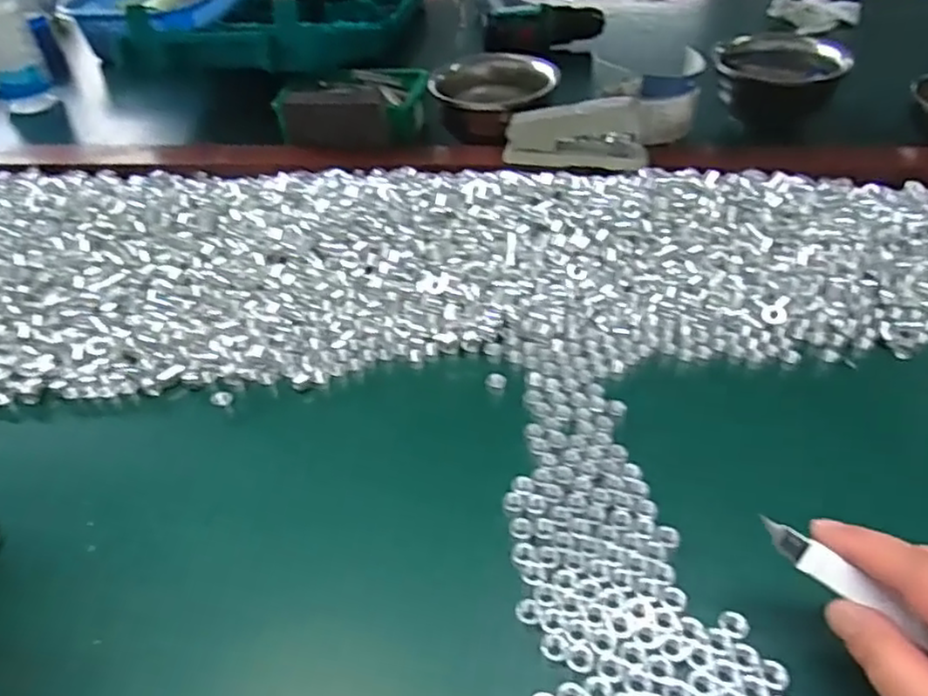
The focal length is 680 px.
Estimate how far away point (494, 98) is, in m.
0.66
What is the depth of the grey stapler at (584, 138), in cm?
60.2
